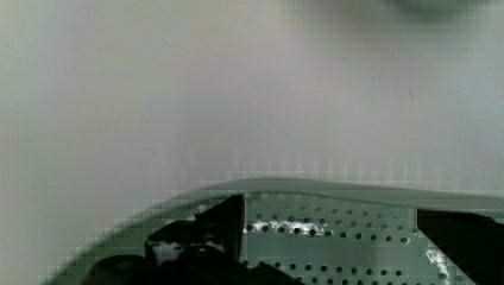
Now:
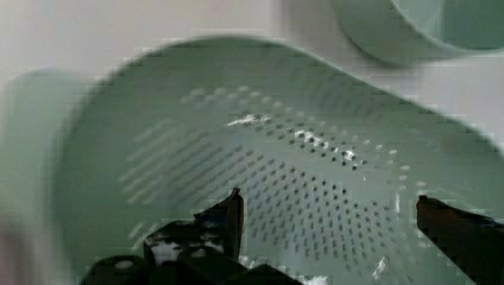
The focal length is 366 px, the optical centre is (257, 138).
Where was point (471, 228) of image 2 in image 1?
on the gripper
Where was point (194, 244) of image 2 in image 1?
on the gripper
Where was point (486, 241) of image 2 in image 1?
on the gripper
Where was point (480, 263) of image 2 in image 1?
on the gripper
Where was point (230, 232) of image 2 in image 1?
on the gripper
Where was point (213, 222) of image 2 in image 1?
on the gripper
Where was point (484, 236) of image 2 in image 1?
on the gripper
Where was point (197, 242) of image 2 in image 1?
on the gripper
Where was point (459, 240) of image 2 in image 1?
on the gripper
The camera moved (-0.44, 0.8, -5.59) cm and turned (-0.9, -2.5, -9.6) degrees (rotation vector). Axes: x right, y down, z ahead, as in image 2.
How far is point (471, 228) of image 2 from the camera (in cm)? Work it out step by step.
In image 1: it moves with the camera, so can't triangulate
Depth ≈ 13.5 cm
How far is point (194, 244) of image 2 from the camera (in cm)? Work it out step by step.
In image 1: it moves with the camera, so can't triangulate
Depth ≈ 10.7 cm
